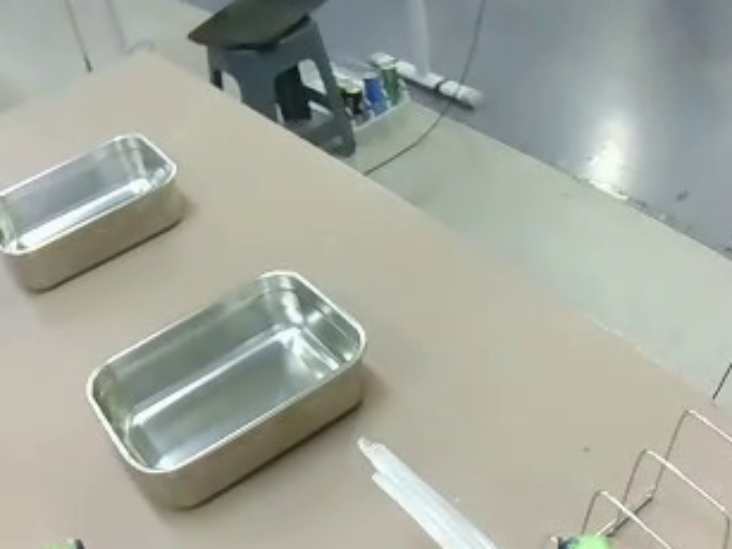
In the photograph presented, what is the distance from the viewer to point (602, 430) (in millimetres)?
572

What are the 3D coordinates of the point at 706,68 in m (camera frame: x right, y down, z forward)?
(1.155, -0.687, 2.712)

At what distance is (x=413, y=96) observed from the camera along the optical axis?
2.781m

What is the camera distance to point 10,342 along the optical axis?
0.724 meters

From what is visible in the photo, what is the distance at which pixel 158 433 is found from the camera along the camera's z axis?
622mm

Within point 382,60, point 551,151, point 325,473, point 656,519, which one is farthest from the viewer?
point 382,60

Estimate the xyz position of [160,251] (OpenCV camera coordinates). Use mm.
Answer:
(-191, -22, 793)

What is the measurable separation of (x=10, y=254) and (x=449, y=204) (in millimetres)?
1661

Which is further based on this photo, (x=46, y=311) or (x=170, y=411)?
(x=46, y=311)

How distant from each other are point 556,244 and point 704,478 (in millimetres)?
1614

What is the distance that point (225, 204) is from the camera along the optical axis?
838 millimetres

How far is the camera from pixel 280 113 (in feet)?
8.283

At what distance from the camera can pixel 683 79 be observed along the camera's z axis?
2.674 meters

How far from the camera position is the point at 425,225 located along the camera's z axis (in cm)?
76.7

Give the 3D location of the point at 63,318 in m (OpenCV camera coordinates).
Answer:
(-0.269, 0.039, 0.740)

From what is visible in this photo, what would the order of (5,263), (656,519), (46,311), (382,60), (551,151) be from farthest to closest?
(382,60)
(551,151)
(5,263)
(46,311)
(656,519)

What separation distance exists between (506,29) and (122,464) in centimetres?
277.5

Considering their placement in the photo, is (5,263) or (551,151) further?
(551,151)

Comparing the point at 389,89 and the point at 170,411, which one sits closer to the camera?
the point at 170,411

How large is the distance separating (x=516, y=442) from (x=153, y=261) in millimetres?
383

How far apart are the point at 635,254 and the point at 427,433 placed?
159.3 centimetres

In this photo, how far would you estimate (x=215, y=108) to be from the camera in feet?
3.263

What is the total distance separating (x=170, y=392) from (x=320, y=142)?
77.70 inches
